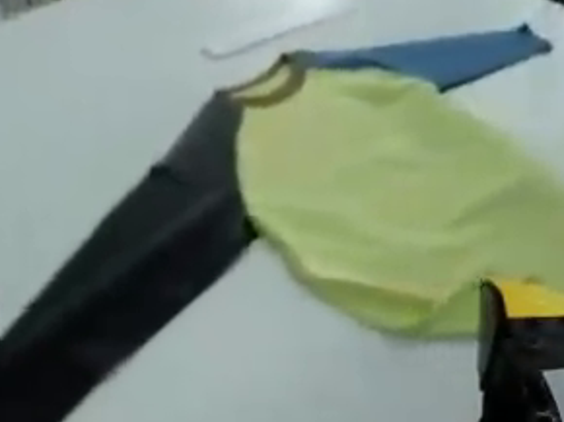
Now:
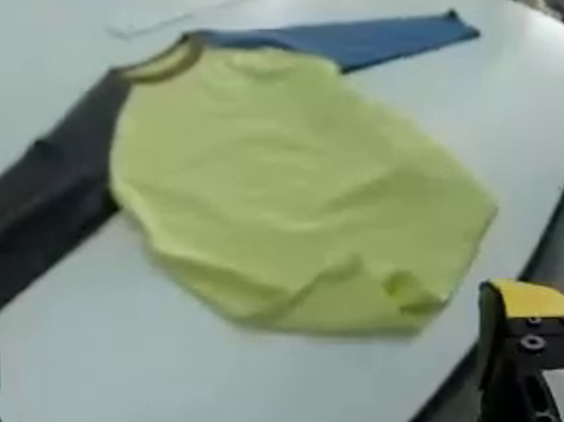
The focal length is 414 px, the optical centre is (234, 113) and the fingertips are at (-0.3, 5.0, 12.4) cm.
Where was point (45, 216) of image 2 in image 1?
[185, 243]
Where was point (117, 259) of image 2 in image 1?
[263, 281]
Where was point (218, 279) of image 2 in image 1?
[370, 297]
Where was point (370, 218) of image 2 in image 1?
[497, 233]
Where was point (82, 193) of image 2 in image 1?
[219, 219]
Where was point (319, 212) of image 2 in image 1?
[452, 228]
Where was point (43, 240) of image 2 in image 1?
[184, 266]
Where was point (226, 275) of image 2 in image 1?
[374, 292]
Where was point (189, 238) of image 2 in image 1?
[336, 259]
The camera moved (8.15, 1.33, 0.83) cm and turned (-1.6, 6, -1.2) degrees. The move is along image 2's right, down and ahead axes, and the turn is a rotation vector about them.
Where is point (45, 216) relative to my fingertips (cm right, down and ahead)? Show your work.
Match in image 1: (185, 243)
Lens distortion: too large to triangulate
Depth by eye ≈ 32.2 cm
Right of the camera ≈ -16.2 cm
Down from the camera ≈ 8.9 cm
Offset = (right, down, depth) − fingertips = (-16.2, 8.9, 32.2) − (-0.3, 5.0, 12.4) = (-15.9, 3.9, 19.8) cm
Would closing now pinch that exact spot? no
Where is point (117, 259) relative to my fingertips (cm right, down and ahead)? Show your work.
Match in image 1: (263, 281)
Lens distortion: too large to triangulate
Depth by eye ≈ 29.3 cm
Right of the camera ≈ -8.9 cm
Down from the camera ≈ 11.2 cm
Offset = (right, down, depth) − fingertips = (-8.9, 11.2, 29.3) − (-0.3, 5.0, 12.4) = (-8.6, 6.2, 16.9) cm
Would closing now pinch that exact spot? no
